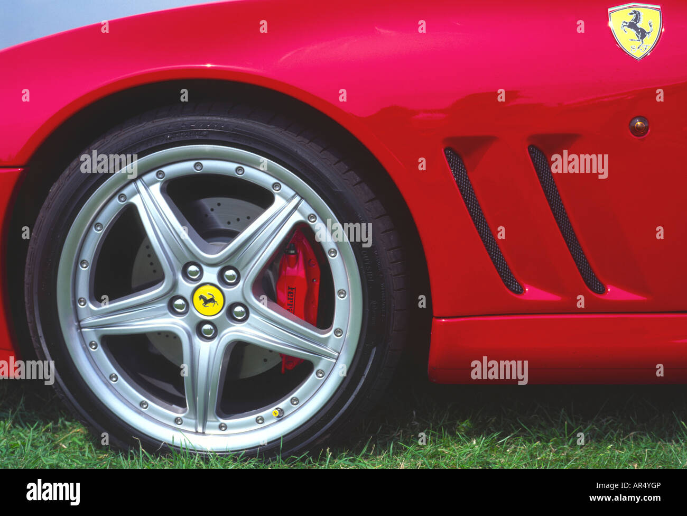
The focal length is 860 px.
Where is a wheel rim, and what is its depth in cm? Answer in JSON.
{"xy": [191, 320], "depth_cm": 148.2}
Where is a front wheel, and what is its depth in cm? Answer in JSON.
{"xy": [215, 284], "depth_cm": 146.7}
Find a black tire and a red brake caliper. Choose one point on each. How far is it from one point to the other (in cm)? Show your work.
Black tire: at (288, 153), depth ≈ 142.5 cm
Red brake caliper: at (299, 286), depth ≈ 152.3 cm
Difference across the image ≈ 22.3 cm
Depth difference = 152.3 − 142.5 = 9.8 cm
Total distance = √(difference across the image² + depth difference²) = √(22.3² + 9.8²) = 24.4 cm
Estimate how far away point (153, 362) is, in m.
1.604
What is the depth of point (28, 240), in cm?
150.8
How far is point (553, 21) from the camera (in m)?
1.372
